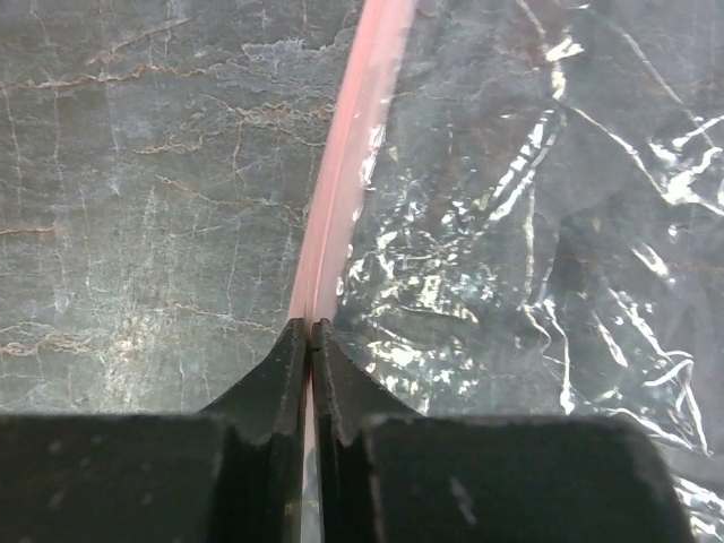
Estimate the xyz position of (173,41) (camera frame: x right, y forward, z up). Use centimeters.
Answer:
(-6.2, 15.6, 7.6)

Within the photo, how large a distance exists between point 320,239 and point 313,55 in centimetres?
6.1

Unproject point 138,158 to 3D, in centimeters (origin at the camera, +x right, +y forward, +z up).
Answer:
(-7.3, 15.4, 3.7)

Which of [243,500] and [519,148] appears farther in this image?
[519,148]

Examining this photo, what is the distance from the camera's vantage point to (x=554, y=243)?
17.0 centimetres

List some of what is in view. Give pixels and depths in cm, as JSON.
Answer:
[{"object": "zipper", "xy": [353, 171], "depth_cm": 16.3}]

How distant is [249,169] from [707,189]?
155 millimetres

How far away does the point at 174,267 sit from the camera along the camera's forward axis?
0.508 feet

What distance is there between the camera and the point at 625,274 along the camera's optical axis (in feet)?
0.569

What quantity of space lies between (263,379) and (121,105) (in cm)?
11.3

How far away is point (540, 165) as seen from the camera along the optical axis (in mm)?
170

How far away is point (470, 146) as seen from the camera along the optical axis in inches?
6.57

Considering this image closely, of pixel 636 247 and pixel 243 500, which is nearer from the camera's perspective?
pixel 243 500

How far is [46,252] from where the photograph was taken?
150 mm

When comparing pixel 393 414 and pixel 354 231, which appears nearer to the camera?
pixel 393 414

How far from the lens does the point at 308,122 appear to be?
161 mm

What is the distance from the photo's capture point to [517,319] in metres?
0.169

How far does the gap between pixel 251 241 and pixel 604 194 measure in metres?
0.119
